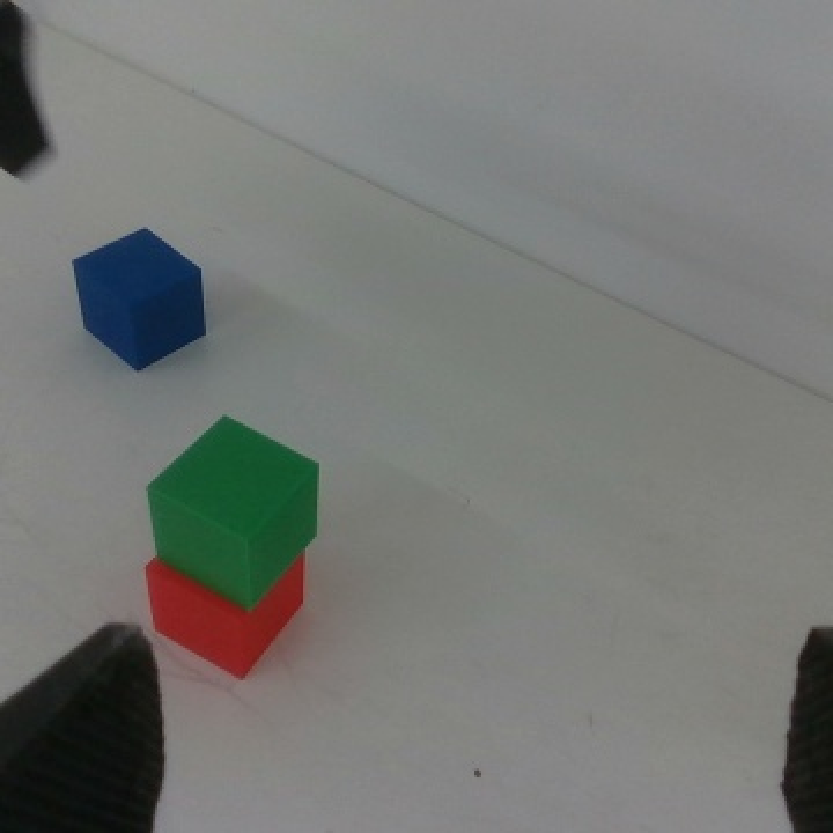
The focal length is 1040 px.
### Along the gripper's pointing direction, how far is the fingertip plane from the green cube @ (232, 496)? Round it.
29 cm

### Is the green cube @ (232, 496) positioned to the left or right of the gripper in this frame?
Left

